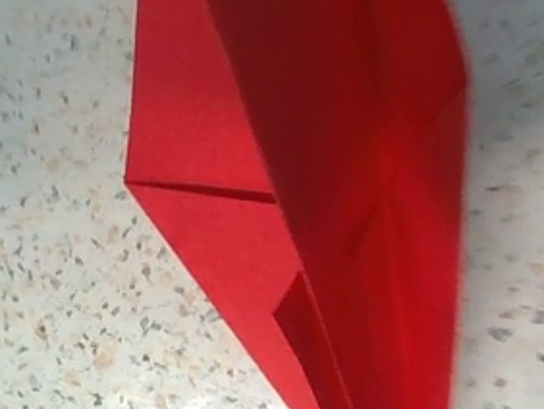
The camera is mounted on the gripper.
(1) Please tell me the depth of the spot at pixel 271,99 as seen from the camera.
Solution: 14.9 cm from the camera.
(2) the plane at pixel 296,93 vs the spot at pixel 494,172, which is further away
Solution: I think the spot at pixel 494,172.
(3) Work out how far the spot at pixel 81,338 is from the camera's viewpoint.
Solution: It's roughly 21.3 cm from the lens.
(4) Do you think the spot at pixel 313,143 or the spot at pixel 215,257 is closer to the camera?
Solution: That's the spot at pixel 313,143.
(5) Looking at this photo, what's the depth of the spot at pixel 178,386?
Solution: Its depth is about 20.6 cm.
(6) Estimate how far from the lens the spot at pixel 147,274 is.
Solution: Looks like 20.5 cm.
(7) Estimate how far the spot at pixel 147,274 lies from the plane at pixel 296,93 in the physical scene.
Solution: About 7.7 cm apart.
